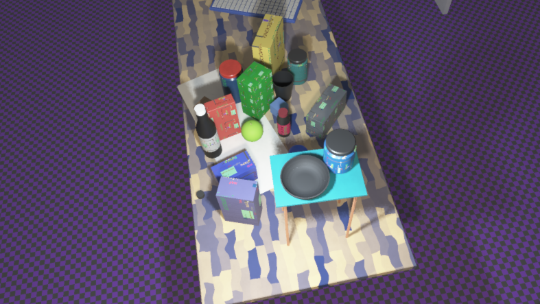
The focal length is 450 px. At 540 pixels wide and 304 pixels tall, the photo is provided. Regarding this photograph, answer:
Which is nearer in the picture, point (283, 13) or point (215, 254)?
point (215, 254)

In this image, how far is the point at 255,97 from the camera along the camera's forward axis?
1.42 m

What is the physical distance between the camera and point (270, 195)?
4.545 feet

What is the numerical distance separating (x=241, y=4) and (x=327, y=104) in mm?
665

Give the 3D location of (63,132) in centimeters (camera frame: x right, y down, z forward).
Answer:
(-118.8, -11.5, 260.2)

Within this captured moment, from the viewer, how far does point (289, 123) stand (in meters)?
1.44

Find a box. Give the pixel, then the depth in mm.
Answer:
(326, 111), 1422 mm

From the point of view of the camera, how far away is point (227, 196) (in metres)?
1.20

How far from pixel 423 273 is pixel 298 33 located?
1.21m

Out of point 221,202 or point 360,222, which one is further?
point 360,222

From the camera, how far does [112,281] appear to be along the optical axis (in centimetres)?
212.8

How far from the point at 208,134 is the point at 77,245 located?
1275 millimetres

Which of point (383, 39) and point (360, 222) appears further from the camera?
point (383, 39)

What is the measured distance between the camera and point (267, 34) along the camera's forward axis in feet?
4.76

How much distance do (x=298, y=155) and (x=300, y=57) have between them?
521mm

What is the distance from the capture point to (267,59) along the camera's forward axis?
1.46 metres

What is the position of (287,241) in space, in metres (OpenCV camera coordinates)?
(0.050, 0.249, 1.264)

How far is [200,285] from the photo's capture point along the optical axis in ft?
4.12

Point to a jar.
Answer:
[298,66]
